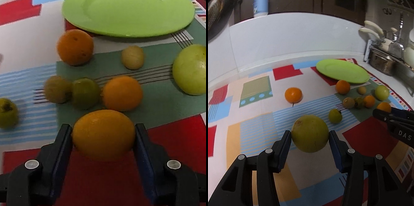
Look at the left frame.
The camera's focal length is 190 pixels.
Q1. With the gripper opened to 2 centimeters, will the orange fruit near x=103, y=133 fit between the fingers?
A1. no

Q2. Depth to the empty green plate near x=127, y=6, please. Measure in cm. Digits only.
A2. 30.7

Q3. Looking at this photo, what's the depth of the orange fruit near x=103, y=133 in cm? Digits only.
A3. 10.2

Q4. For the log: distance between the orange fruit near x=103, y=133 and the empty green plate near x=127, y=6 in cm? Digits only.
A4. 25.9

